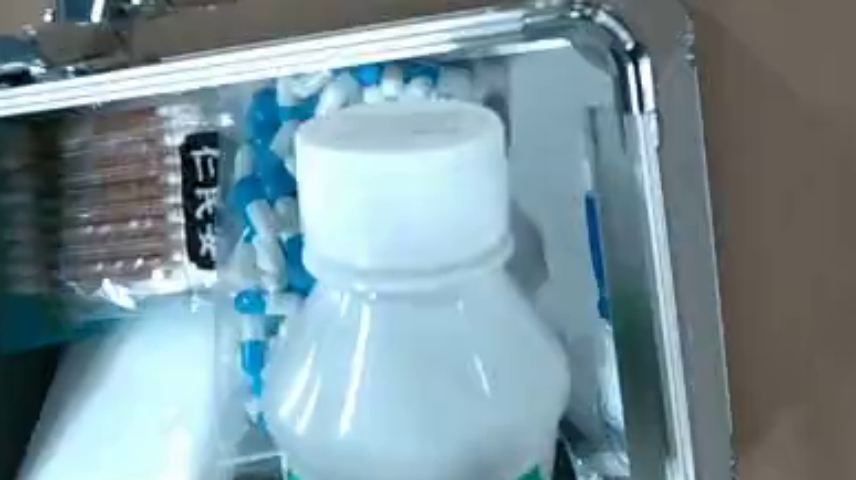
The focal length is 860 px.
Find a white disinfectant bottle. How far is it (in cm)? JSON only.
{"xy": [416, 377], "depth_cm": 10.8}
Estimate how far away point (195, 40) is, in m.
0.293
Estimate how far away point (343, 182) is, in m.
0.106
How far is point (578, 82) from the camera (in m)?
0.247
